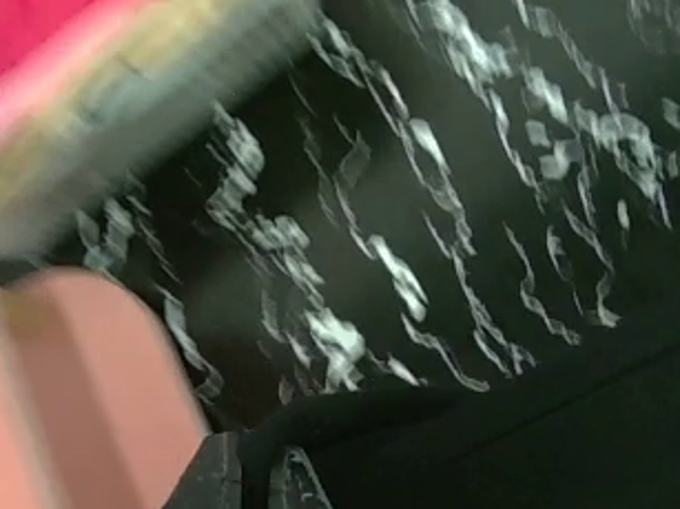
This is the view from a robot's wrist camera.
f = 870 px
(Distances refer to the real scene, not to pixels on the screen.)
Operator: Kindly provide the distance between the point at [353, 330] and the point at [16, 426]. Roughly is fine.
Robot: about 216 mm
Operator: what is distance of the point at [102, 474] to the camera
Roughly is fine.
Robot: about 524 mm
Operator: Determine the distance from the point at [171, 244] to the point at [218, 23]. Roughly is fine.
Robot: about 165 mm
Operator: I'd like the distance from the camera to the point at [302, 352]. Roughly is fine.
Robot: about 526 mm
